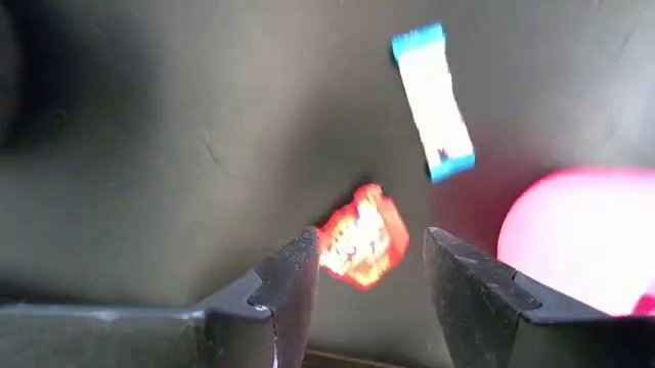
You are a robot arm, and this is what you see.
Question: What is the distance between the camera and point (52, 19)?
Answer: 0.199 metres.

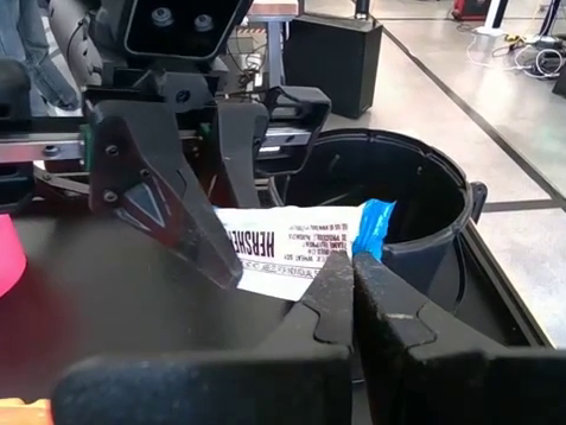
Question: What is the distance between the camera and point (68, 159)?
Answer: 0.160 metres.

